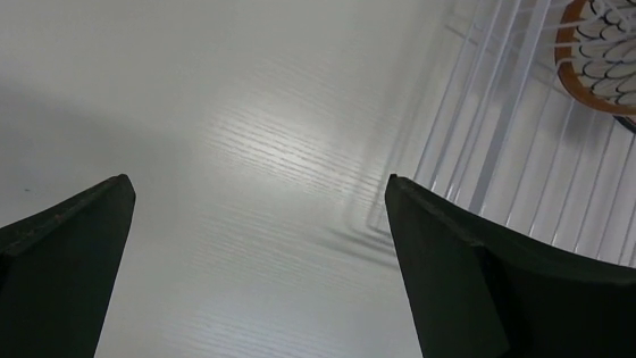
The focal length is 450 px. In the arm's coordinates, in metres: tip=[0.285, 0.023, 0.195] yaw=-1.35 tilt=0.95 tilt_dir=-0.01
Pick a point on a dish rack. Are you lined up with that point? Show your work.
Dish rack: at (538, 163)
Where the gripper would land if lowered vertically: (187, 165)
Gap right in the image ≈ 0.339 m
Gap up in the image ≈ -0.003 m
Image right, in the arm's axes = (cos(yaw), sin(yaw)) = (cos(-1.35), sin(-1.35)) = (0.219, -0.976)
Image up, in the arm's axes = (-sin(yaw), cos(yaw)) = (0.976, 0.219)
Move = gap right · image right + gap up · image up = 0.339 · (0.219, -0.976) + (-0.003) · (0.976, 0.219) = (0.071, -0.332) m
New position = tip + move = (0.285, 0.023) + (0.071, -0.332) = (0.356, -0.309) m
Distance to move = √(0.071² + (-0.332)²) = 0.340 m
Lined up (within 0.02 m)? 0.340 ≥ 0.02, so no
